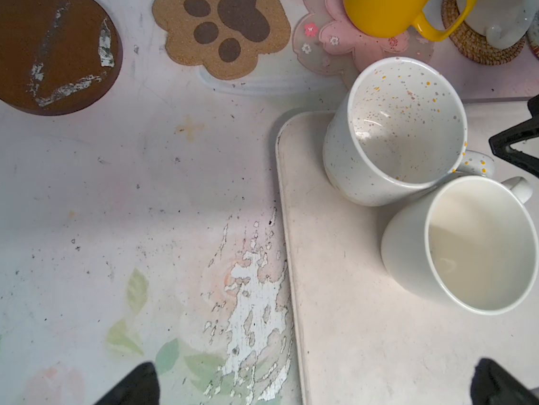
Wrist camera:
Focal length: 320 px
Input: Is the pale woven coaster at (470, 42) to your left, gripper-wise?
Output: no
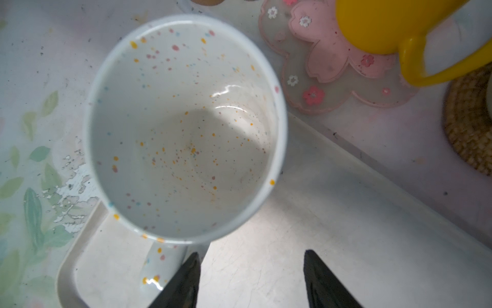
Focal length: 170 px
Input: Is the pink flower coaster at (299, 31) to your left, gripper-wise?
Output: no
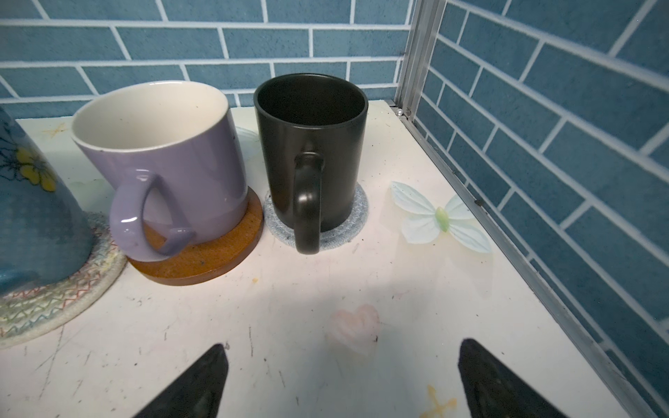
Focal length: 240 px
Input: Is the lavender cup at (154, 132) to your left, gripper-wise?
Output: yes
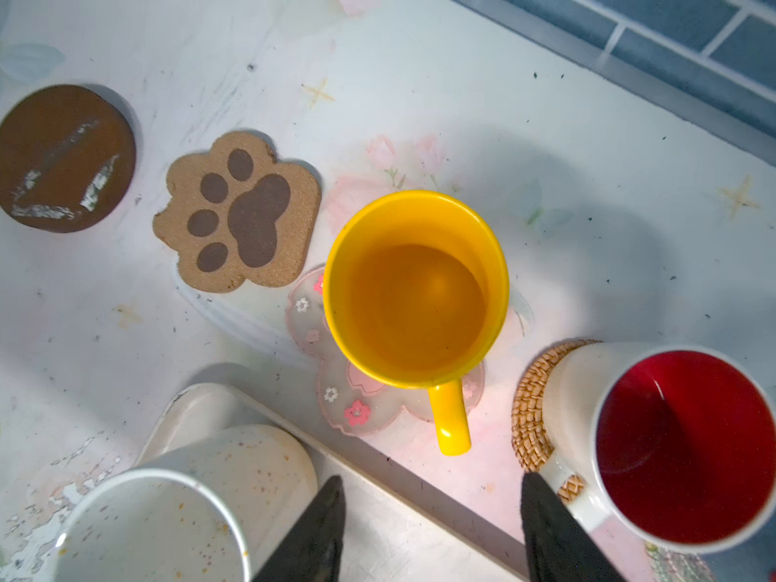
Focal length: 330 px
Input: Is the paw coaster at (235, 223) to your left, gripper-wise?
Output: yes
